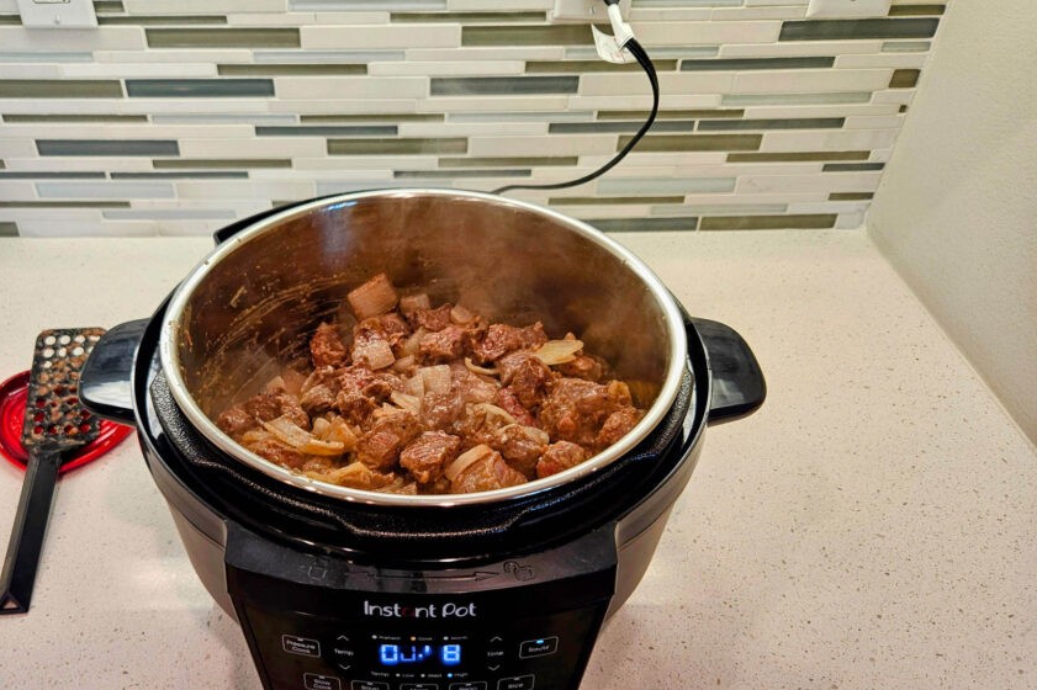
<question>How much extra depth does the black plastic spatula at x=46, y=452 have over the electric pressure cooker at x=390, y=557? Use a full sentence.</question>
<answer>The extra depth of the black plastic spatula at x=46, y=452 over the electric pressure cooker at x=390, y=557 is 21.9 cm.</answer>
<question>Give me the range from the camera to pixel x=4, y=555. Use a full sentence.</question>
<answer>In camera coordinates, pixel x=4, y=555 has a depth of 71.3 cm.</answer>
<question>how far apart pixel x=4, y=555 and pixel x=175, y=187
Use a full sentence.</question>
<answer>Taking depth into account, pixel x=4, y=555 and pixel x=175, y=187 are 37.4 cm apart.</answer>
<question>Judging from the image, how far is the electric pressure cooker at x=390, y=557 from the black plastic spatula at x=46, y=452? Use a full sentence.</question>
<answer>The electric pressure cooker at x=390, y=557 and the black plastic spatula at x=46, y=452 are 32.4 cm apart.</answer>
